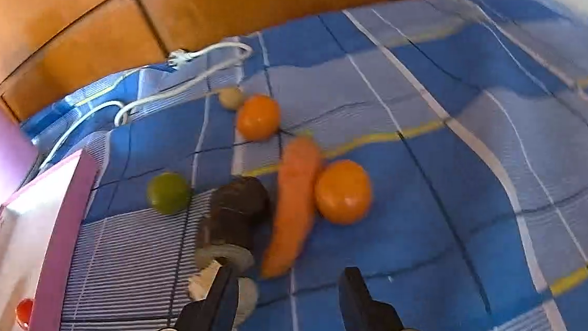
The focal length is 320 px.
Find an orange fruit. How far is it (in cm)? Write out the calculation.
Position in the image: (342, 186)
Edge pixels: (339, 161), (347, 224)
Apparent span = √((347 - 339)² + (224 - 161)²) = 64 px
Real span ≈ 3.8 cm
Depth = focal length × real span / apparent span = 320 × 3.8 / 64 = 19.0 cm
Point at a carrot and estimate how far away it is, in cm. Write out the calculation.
Position in the image: (301, 158)
Edge pixels: (276, 205), (315, 212)
Apparent span = √((315 - 276)² + (212 - 205)²) = 40 px
Real span ≈ 2.4 cm
Depth = focal length × real span / apparent span = 320 × 2.4 / 40 = 19.2 cm
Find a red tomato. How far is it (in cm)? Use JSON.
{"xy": [29, 302], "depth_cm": 18.2}
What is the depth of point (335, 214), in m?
0.180
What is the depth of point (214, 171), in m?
0.265
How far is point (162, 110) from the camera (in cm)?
35.7
